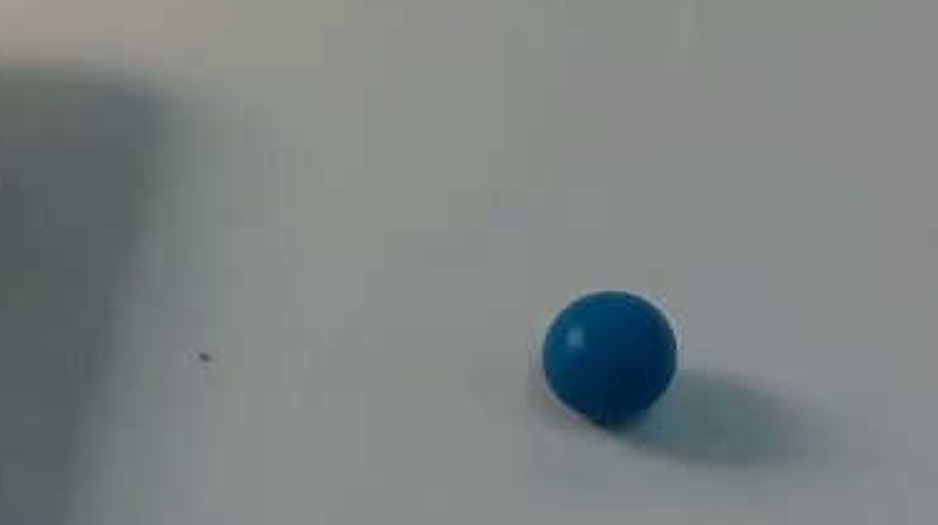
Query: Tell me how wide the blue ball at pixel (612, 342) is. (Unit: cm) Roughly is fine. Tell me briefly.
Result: Measured across, the blue ball at pixel (612, 342) comes to 4 centimetres.
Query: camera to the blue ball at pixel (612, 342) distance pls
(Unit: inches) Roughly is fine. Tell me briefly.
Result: From the lens, the blue ball at pixel (612, 342) is about 19 inches away.
